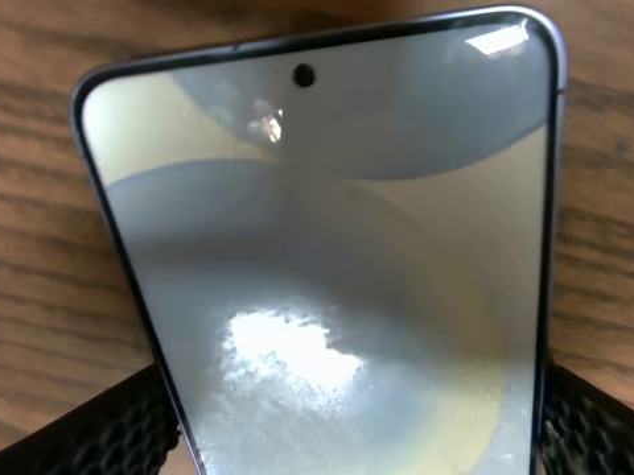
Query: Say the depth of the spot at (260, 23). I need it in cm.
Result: 6.9 centimetres
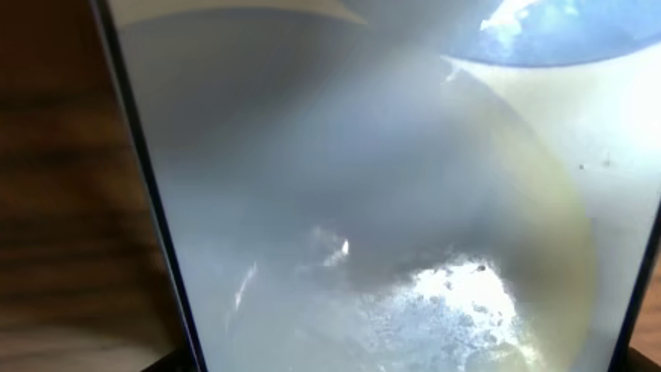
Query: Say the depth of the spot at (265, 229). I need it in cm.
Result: 7.6 centimetres
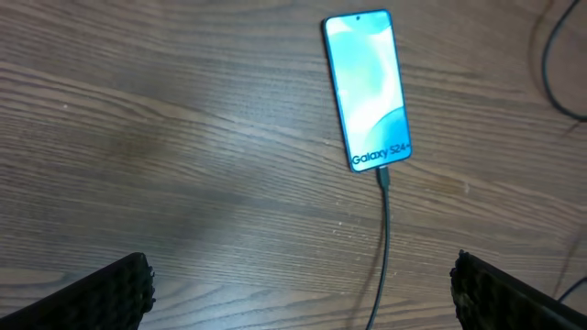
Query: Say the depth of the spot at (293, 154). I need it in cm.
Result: 29.9 centimetres
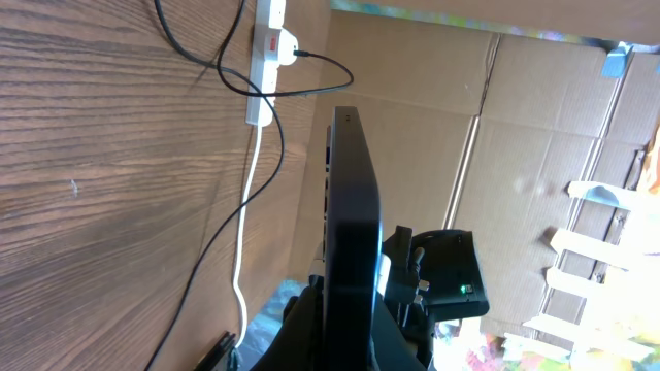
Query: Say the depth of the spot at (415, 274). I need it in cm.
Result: 26.6 centimetres
